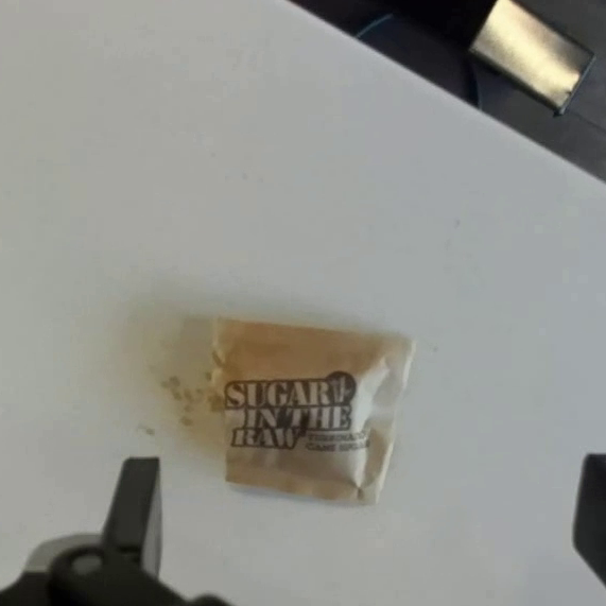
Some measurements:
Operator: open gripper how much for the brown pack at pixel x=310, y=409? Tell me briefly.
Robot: The brown pack at pixel x=310, y=409: about 53 mm.
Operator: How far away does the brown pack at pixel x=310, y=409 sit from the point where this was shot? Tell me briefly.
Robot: It's about 209 mm away.
